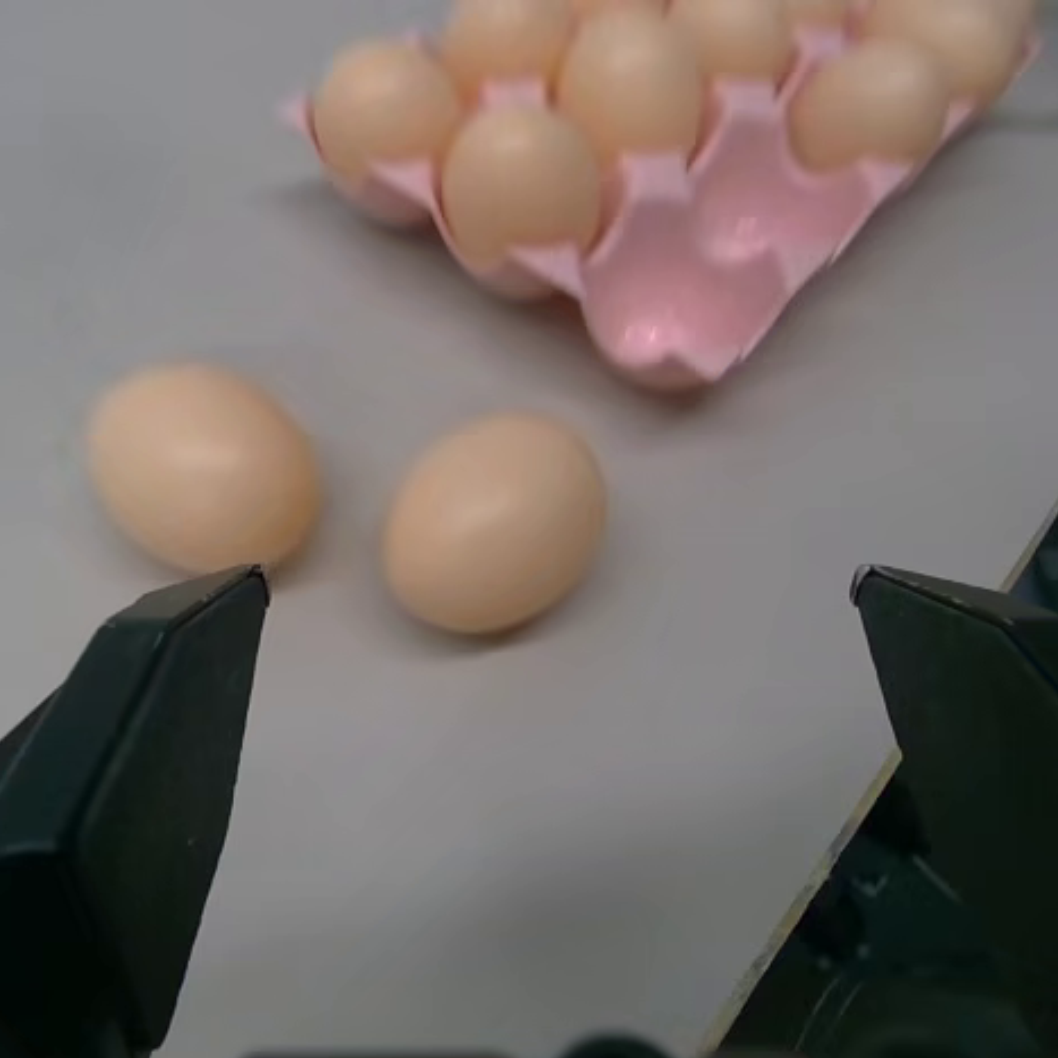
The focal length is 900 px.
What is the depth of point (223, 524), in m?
0.161
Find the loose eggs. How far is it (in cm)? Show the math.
Position in the image: (490, 517)
Edges: (386, 579), (601, 472)
Apparent size = √((601 - 386)² + (579 - 472)²) = 240 px
True size ≈ 4.6 cm
Depth = focal length · true size / apparent size = 900 · 4.6 / 240 = 17.2 cm
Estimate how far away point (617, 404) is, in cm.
22.0
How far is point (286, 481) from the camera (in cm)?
16.7
